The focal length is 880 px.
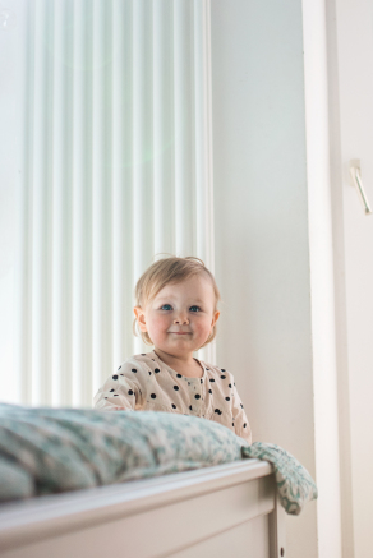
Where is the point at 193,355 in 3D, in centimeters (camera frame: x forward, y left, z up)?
(185, -1, -16)

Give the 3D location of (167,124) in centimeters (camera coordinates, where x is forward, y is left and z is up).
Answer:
(197, 4, 35)

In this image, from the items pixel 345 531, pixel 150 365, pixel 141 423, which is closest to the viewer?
pixel 141 423

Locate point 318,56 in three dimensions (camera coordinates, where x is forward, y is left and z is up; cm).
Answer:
(205, -31, 53)

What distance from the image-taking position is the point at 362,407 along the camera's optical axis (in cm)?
208

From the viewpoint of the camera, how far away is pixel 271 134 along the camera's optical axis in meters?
1.91

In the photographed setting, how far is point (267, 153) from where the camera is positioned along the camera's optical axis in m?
1.91

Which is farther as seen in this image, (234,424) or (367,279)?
(367,279)

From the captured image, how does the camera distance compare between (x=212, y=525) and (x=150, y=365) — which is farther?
(x=150, y=365)

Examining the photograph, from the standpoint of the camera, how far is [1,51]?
2.18 m

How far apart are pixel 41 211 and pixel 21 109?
0.85 ft

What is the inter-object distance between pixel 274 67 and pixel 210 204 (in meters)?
0.34

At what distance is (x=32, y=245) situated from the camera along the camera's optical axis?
6.67ft

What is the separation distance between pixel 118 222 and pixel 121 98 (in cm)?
29

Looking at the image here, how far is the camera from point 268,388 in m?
1.85

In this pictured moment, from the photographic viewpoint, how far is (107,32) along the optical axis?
204cm

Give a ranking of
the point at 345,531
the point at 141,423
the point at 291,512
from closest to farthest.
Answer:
the point at 141,423 < the point at 291,512 < the point at 345,531

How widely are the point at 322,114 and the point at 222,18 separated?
325mm

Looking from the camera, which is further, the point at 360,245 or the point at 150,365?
the point at 360,245

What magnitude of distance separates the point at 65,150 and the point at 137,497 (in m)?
1.40

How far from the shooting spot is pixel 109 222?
2.00 metres

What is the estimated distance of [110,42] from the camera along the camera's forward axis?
80.2 inches

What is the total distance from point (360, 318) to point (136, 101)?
0.74 metres
